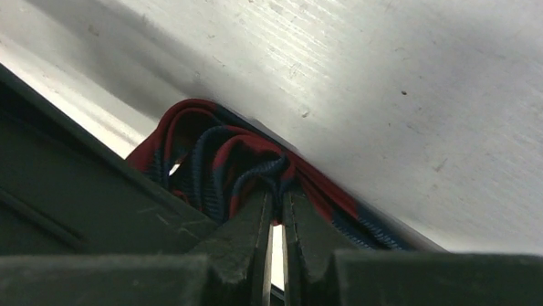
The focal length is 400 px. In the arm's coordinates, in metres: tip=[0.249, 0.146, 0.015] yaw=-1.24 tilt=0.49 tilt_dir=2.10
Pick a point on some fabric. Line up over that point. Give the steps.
Fabric: pixel (233, 160)
Spot straight below the gripper: (283, 176)
Offset right in the picture ~ -0.012 m
Offset up in the picture ~ 0.021 m
Picture right, in the arm's axes = (cos(yaw), sin(yaw)) = (cos(-1.24), sin(-1.24)) = (0.325, -0.946)
Picture up, in the arm's axes = (-sin(yaw), cos(yaw)) = (0.946, 0.325)
Move = offset right * picture right + offset up * picture up = -0.012 * (0.325, -0.946) + 0.021 * (0.946, 0.325) = (0.016, 0.018) m
Target = tip + move = (0.249, 0.146) + (0.016, 0.018) = (0.265, 0.164) m
Length of the move = sqrt(0.016**2 + 0.018**2) = 0.024 m
Lined up already (within 0.02 m)? 0.024 >= 0.02, so no
